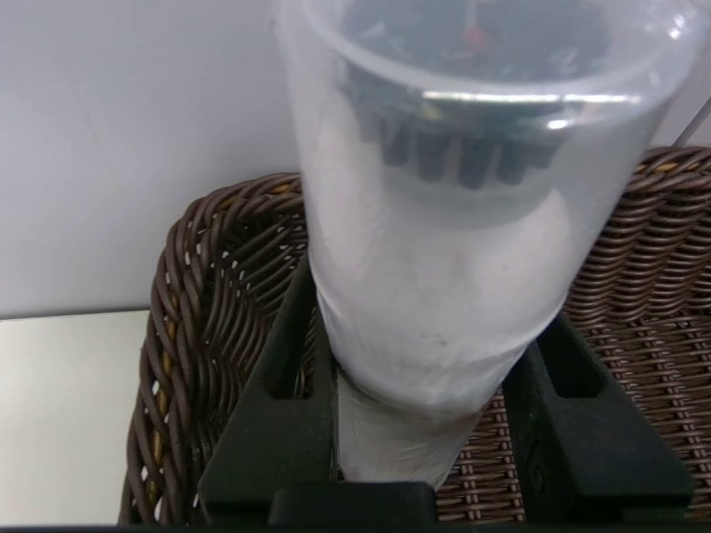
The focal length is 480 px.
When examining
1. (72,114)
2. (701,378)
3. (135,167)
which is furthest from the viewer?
(701,378)

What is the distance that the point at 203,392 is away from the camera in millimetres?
158

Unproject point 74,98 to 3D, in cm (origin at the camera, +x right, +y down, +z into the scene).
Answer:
(-8.8, -5.3, 15.2)

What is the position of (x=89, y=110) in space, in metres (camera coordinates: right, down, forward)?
(-0.085, -0.050, 0.156)

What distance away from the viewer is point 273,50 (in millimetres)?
140

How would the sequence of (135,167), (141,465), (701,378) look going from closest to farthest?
(141,465) → (135,167) → (701,378)

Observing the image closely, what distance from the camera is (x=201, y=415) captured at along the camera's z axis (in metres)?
0.155

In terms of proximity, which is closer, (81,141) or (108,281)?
(81,141)

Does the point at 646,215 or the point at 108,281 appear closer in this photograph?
the point at 646,215

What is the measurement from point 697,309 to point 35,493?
0.342 metres

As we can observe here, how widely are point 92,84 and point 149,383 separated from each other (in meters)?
0.093

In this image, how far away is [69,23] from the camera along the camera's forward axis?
0.133 m

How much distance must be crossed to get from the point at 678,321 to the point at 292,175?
209mm

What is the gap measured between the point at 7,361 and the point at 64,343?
0.030 meters

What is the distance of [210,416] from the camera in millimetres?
161

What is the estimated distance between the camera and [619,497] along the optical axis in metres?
0.077

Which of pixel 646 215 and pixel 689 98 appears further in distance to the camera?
pixel 646 215

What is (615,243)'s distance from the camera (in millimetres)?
193

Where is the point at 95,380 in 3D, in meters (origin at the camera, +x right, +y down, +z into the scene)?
(-0.138, 0.061, 0.258)

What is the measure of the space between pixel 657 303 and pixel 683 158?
0.094 metres

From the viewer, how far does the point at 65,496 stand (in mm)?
229

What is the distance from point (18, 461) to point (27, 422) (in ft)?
0.062

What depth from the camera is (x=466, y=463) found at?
0.214 metres
